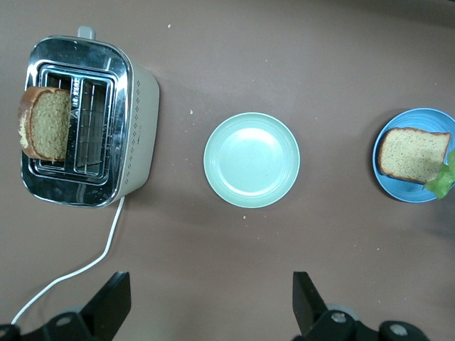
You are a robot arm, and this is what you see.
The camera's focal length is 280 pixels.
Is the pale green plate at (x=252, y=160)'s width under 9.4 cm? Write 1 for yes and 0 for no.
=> 0
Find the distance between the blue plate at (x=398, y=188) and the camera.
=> approx. 59.0 cm
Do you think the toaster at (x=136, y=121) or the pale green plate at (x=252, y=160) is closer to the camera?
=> the toaster
